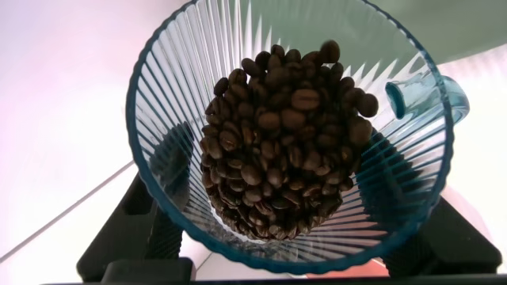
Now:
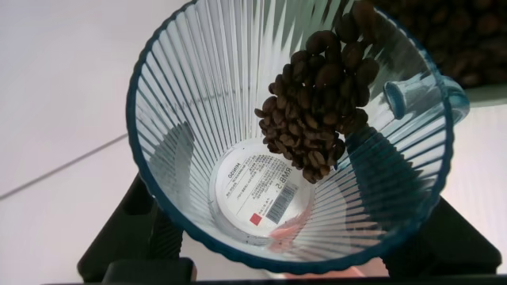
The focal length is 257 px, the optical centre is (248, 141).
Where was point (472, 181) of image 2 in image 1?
[504, 140]
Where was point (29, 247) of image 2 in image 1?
out of view
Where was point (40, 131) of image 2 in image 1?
[41, 180]
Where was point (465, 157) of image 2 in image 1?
[487, 113]
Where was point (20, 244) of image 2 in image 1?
out of view
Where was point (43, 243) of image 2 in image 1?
out of view
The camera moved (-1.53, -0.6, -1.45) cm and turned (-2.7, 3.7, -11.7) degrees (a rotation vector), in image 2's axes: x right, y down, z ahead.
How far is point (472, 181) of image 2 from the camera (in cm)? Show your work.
Match in image 1: (504, 140)
Lens distortion: small
Without the rotation = (504, 140) rotated by (2.7, -3.7, 11.7) degrees = (469, 176)
Parallax in y = 176 − 181 = -5 px, too small to triangulate
Depth ≈ 17.0 cm
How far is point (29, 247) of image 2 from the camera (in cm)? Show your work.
Match in image 1: out of view, so can't triangulate
Depth ≈ 23.4 cm
